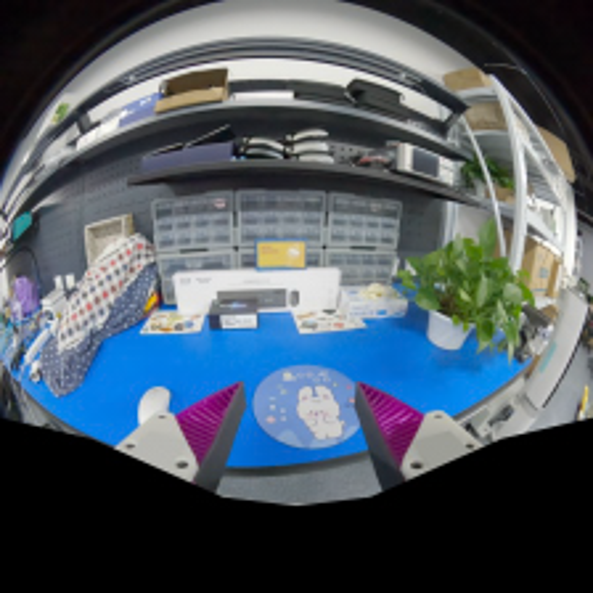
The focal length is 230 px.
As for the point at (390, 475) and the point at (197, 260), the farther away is the point at (197, 260).
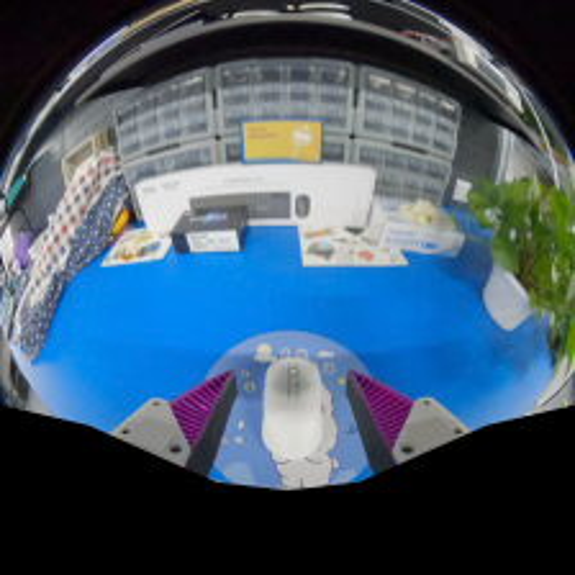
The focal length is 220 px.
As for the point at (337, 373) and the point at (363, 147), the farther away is the point at (363, 147).
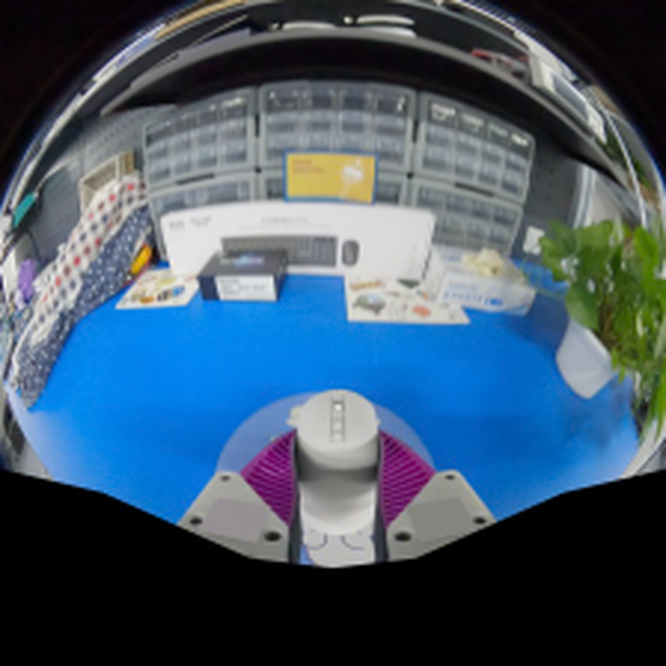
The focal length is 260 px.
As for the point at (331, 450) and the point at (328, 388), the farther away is the point at (328, 388).
